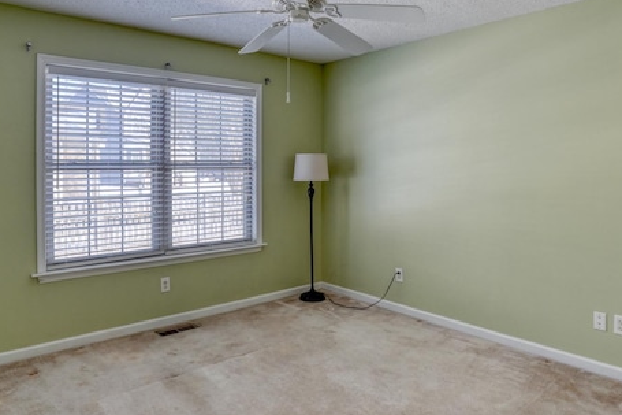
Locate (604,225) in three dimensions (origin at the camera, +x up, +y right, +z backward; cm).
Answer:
(-11, 193, -302)

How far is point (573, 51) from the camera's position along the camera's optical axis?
3048 millimetres

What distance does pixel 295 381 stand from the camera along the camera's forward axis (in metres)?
2.95

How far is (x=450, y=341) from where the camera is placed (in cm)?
363

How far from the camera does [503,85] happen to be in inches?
136

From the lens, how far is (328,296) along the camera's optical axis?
4841 millimetres

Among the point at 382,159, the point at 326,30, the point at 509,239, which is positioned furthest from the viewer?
the point at 382,159

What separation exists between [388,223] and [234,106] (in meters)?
1.87

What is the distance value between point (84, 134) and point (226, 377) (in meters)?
2.05

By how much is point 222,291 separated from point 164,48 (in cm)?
224

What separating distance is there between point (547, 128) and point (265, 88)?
2.53m

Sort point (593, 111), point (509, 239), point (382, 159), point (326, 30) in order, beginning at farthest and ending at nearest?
point (382, 159)
point (509, 239)
point (593, 111)
point (326, 30)

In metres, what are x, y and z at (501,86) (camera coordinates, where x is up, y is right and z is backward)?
(0.94, 1.47, -3.46)

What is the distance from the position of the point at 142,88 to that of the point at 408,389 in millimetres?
2972

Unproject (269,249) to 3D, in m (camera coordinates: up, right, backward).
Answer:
(-0.42, -0.42, -4.62)

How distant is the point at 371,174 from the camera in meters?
4.52

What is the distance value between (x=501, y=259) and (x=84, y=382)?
3.07 meters

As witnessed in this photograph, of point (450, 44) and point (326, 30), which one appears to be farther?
point (450, 44)

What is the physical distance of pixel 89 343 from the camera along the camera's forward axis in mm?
3505

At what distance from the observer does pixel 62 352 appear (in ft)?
11.0

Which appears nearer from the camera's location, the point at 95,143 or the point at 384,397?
the point at 384,397

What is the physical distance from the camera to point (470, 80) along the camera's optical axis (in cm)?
364

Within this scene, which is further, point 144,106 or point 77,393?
point 144,106
